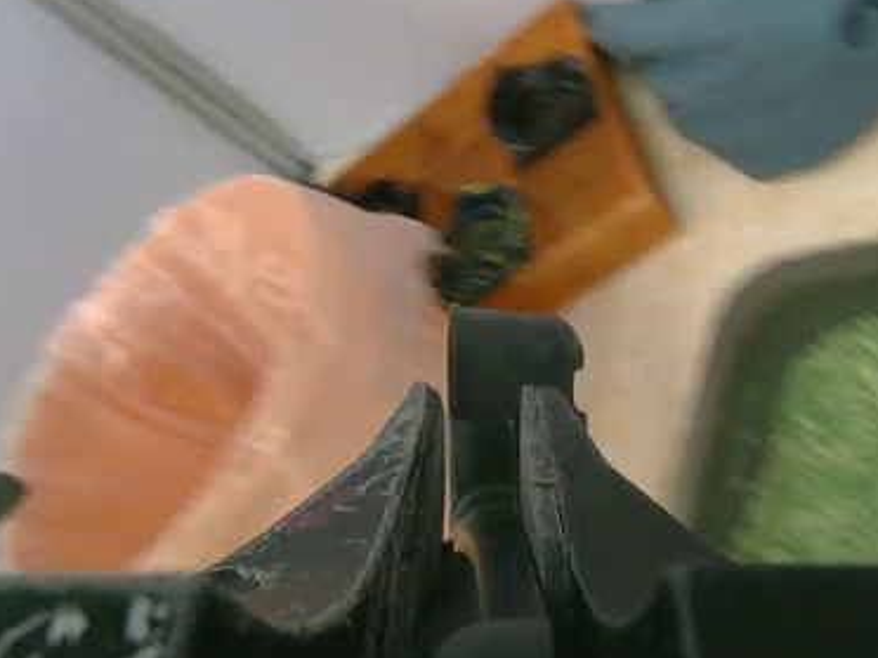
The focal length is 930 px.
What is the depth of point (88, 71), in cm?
89.3
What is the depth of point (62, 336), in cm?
53.9
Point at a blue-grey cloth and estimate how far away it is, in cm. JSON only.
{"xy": [770, 45], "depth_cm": 54.9}
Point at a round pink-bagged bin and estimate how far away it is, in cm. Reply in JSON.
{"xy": [237, 362], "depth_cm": 57.8}
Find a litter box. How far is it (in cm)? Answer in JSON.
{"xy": [808, 463], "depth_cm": 47.3}
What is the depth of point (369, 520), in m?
0.090
